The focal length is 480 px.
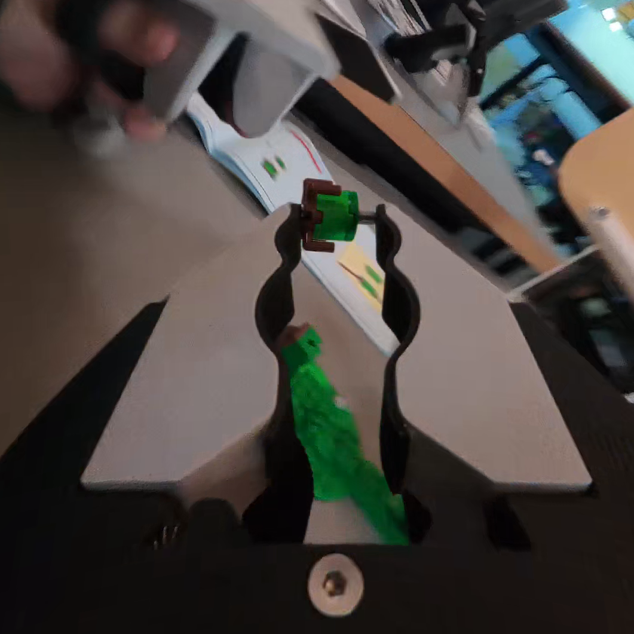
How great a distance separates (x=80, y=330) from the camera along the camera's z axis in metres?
0.203

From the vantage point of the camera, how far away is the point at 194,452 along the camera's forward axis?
0.236ft

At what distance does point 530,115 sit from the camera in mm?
4606

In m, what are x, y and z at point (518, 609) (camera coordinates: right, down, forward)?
(0.021, 0.028, 0.052)

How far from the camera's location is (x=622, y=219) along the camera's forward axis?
16.94 inches

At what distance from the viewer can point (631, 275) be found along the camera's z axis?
1.369 ft

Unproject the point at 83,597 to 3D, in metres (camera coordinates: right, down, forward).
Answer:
(-0.023, 0.028, 0.056)

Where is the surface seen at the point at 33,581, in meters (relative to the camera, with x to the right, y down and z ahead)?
(-0.031, 0.028, 0.061)

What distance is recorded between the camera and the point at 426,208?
635 mm

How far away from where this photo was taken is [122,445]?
0.241ft

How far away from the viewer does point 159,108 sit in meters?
0.164

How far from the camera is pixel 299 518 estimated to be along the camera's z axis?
9.32 inches
